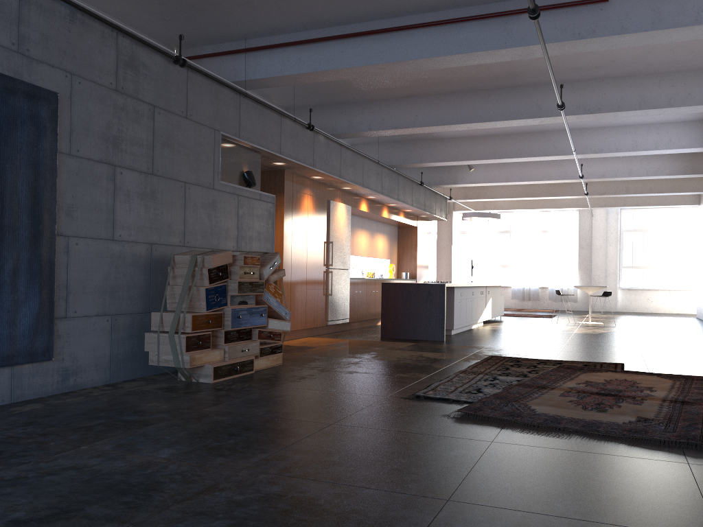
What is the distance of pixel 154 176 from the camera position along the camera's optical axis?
615 cm

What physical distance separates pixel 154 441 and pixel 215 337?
2518mm

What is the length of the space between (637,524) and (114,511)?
220 centimetres

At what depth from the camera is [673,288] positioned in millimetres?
21564

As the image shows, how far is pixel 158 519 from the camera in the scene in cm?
250

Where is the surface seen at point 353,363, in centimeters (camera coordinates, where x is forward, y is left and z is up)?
(728, 29, -104)

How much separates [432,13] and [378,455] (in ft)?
16.8

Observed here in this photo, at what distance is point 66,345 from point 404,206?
32.0ft

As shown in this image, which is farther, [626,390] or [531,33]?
[531,33]

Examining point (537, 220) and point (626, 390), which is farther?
point (537, 220)

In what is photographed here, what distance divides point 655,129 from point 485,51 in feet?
20.0

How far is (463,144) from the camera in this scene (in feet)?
40.8

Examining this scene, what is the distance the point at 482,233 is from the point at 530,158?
463 inches

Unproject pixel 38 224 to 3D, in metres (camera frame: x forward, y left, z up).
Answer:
(4.85, 2.71, 0.42)

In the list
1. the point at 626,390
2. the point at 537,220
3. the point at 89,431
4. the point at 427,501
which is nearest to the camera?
the point at 427,501

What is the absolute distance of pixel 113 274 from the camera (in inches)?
223

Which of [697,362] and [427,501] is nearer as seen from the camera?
[427,501]

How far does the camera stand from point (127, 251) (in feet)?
19.1

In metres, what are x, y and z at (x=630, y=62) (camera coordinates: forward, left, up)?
(8.14, -3.39, 2.87)

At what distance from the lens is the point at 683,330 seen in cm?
1347

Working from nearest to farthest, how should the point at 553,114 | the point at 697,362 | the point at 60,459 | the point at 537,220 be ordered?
1. the point at 60,459
2. the point at 697,362
3. the point at 553,114
4. the point at 537,220

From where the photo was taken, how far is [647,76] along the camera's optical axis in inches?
337

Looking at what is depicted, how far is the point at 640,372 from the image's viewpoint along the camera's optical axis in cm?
675
